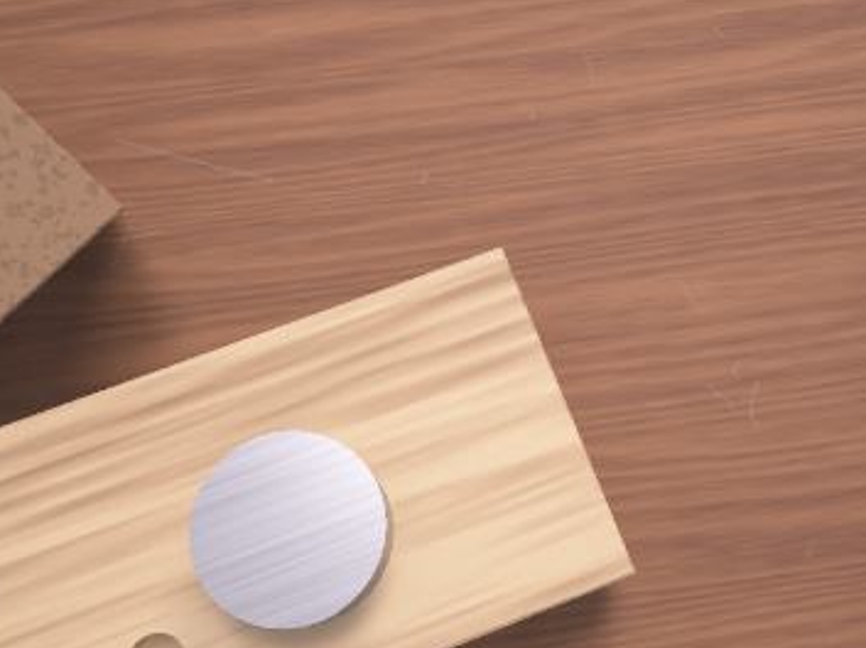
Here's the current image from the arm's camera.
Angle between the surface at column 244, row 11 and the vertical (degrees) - 90°
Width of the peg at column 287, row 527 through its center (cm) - 2.9 centimetres
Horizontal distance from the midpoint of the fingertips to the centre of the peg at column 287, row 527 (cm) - 4.0 centimetres
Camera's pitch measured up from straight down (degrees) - 18°
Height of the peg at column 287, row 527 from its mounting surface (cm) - 1.0 centimetres
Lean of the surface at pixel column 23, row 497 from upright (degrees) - 90°
